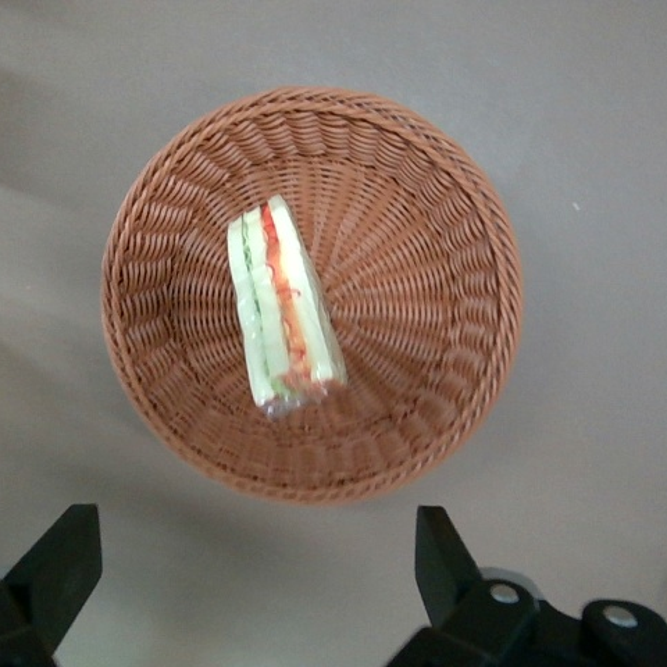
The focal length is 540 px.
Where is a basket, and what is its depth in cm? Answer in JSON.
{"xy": [402, 221], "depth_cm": 39.5}
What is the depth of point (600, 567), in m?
0.465
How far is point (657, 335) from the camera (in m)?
0.416
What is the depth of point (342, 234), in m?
0.397
